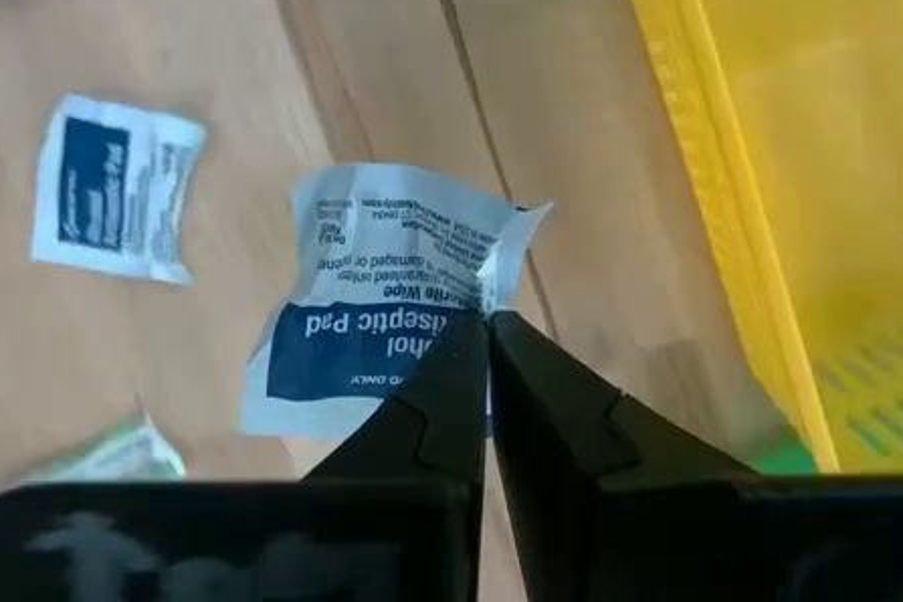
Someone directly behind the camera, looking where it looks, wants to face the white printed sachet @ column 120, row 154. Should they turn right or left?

Left.

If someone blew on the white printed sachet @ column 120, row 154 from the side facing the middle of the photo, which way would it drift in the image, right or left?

Left.

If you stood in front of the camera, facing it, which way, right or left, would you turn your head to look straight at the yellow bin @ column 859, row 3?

Left.

